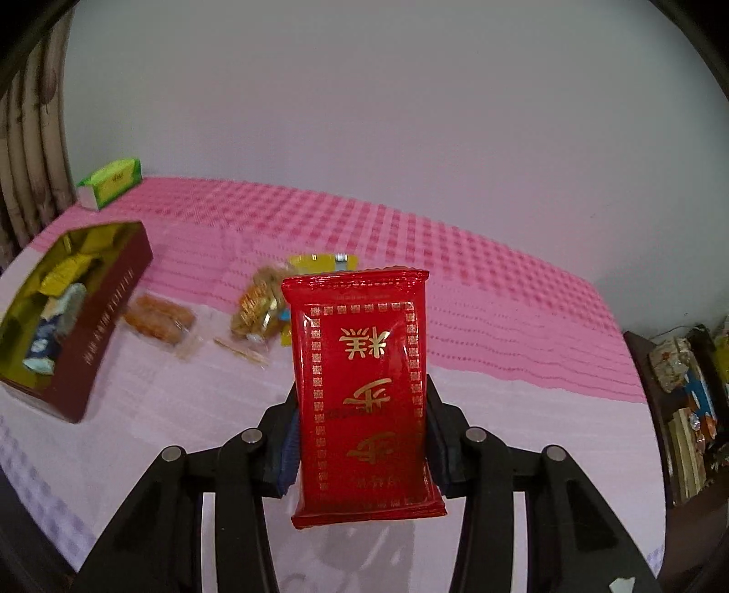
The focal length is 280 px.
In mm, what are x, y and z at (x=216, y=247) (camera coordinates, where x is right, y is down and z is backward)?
(-185, -80, -313)

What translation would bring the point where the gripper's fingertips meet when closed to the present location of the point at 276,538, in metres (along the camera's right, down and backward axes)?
(-0.057, 0.109, -0.001)

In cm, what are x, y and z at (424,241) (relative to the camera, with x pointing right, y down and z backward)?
(8.9, -10.1, -39.9)

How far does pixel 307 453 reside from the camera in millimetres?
91

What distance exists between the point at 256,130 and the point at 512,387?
529 millimetres

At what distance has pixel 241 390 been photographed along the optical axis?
7.86 inches

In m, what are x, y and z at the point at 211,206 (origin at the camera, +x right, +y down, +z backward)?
(-0.243, -0.165, -0.379)

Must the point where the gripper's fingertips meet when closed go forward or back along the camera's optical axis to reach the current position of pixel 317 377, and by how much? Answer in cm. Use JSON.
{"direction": "back", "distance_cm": 3.3}

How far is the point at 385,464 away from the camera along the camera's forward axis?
9.2 centimetres

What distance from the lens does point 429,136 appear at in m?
0.363

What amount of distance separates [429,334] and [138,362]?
28.2 cm

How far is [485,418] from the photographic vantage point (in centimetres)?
21.9

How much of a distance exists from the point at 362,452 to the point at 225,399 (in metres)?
0.147

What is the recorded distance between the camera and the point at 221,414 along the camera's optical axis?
182mm

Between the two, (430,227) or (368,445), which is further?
(430,227)

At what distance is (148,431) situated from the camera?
154 millimetres

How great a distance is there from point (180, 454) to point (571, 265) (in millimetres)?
621

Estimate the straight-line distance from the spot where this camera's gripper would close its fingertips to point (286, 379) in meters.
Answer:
0.108

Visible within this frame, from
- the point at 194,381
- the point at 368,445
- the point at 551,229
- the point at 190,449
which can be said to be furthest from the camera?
the point at 551,229

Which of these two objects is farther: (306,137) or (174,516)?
(306,137)

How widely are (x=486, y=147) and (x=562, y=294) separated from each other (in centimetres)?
27.0

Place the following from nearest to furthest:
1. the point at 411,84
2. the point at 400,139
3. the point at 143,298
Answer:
the point at 143,298 → the point at 411,84 → the point at 400,139

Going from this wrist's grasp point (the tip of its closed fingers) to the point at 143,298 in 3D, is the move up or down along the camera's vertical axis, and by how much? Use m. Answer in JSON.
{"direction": "up", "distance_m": 0.048}

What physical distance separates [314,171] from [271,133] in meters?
0.106

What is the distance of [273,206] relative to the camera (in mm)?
400

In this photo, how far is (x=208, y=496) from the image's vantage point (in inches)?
5.38

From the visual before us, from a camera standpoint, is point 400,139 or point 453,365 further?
point 400,139
